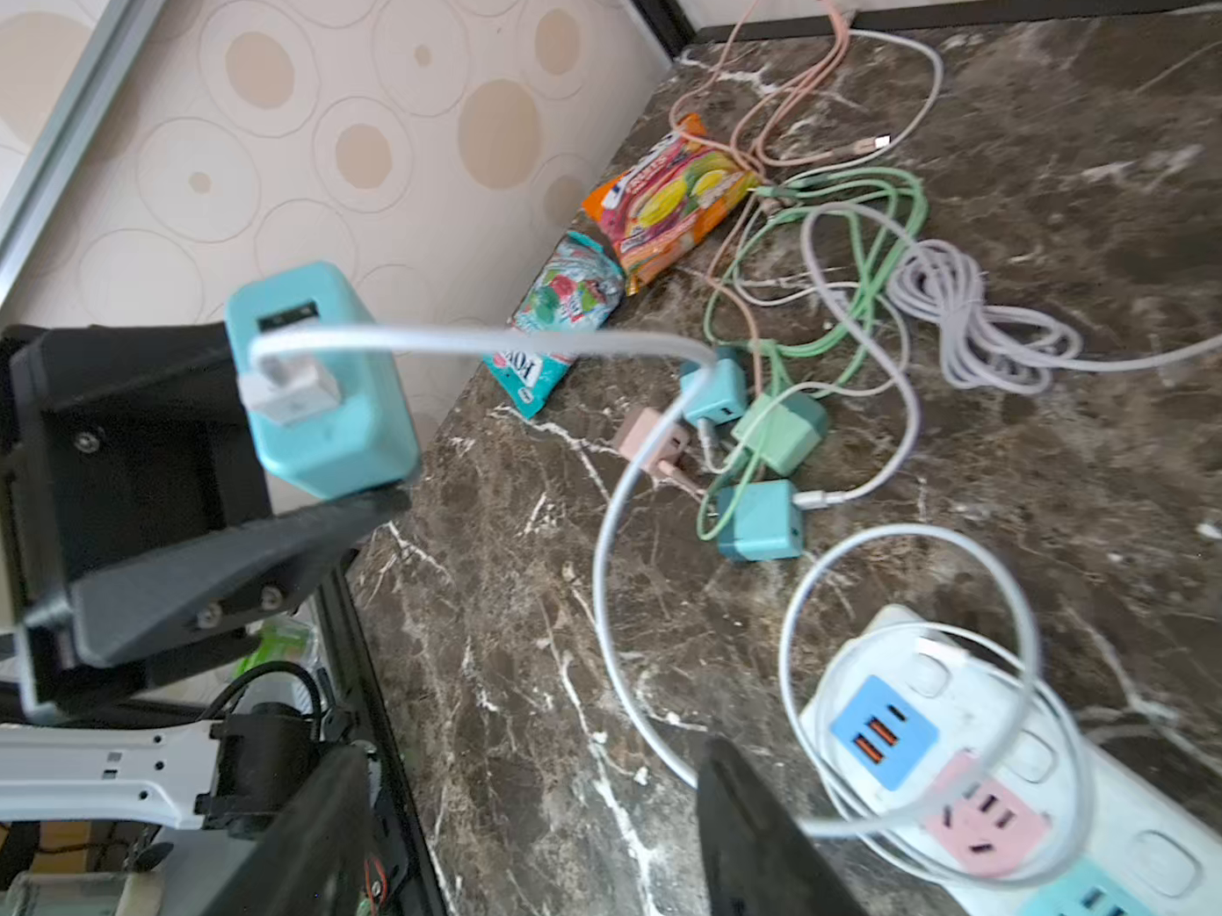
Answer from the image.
the white power strip near column 1161, row 901 vs the teal cube-shaped plastic plug near column 763, row 532, which is further away
Return JSON. Answer: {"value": "teal cube-shaped plastic plug"}
check: width of the teal cube-shaped plastic plug near column 763, row 532 < 1 in? Return JSON. Answer: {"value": false}
how far between the white power strip near column 1161, row 901 and the teal cube-shaped plastic plug near column 763, row 532
In inches, please. Return JSON. Answer: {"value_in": 8}
